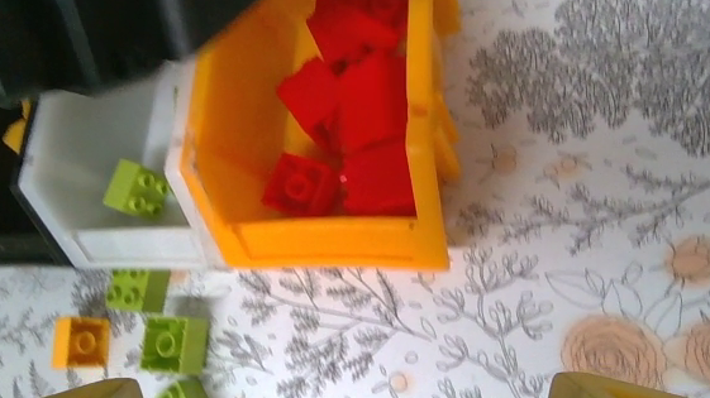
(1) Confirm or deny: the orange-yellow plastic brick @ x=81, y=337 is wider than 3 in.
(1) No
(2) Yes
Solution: (1) No
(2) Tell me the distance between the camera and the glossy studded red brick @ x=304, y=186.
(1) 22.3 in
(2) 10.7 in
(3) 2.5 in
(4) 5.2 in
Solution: (2) 10.7 in
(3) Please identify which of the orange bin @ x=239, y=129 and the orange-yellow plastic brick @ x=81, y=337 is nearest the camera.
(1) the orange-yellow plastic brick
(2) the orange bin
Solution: (2) the orange bin
